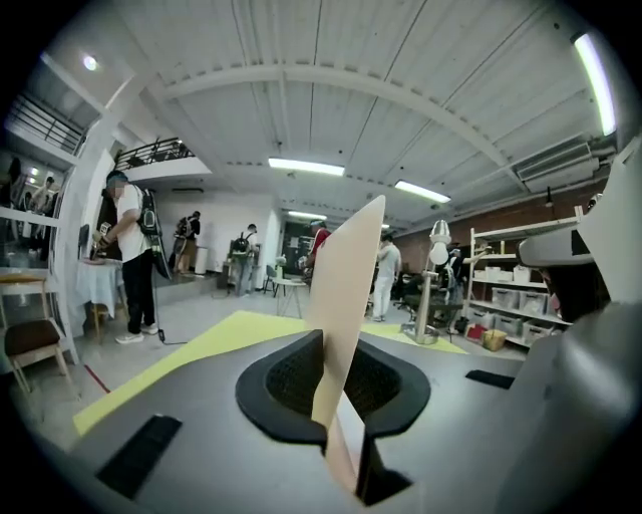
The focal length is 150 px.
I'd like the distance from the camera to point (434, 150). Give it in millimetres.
approx. 1715 millimetres
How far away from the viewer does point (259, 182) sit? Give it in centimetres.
approx. 345.8 centimetres
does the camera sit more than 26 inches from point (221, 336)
no
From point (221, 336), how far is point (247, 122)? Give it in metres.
approx. 2.663 metres
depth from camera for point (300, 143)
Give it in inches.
approx. 82.4 inches
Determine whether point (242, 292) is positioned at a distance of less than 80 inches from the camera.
no
